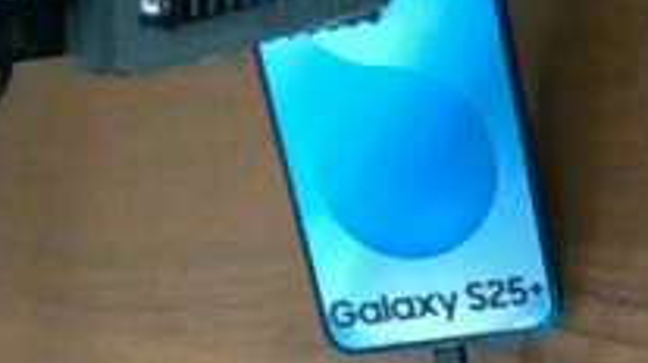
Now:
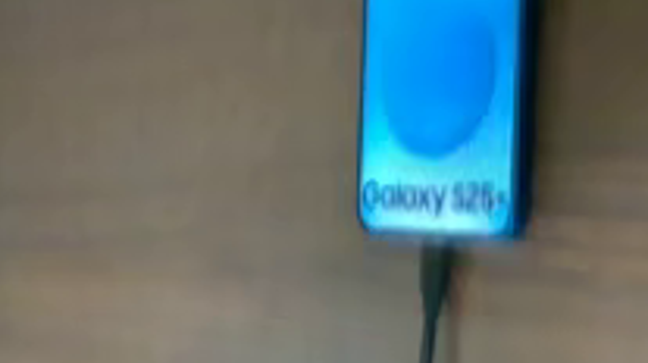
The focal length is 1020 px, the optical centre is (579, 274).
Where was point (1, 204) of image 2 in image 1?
[85, 264]
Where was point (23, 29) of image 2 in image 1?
[103, 91]
